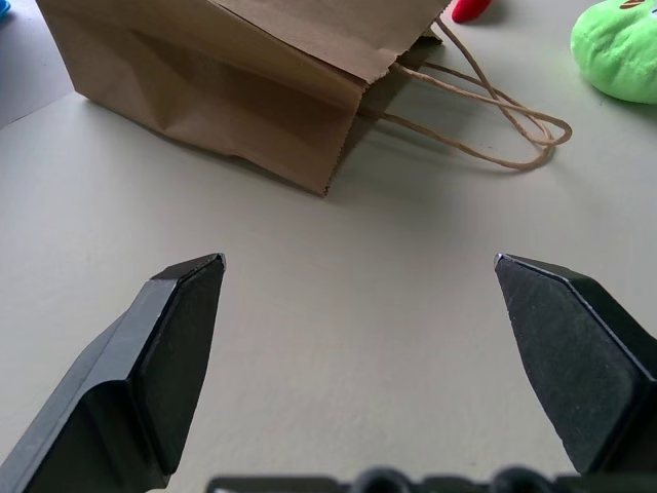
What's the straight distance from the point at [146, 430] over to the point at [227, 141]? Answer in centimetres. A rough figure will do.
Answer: 17 cm.
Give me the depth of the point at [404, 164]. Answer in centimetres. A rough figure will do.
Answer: 22 cm.
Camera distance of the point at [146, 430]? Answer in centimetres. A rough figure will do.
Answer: 6 cm.
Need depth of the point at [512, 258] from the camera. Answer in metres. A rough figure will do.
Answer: 0.10 m.
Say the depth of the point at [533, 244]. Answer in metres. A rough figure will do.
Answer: 0.20 m.
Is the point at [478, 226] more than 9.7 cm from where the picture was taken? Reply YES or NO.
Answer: YES.
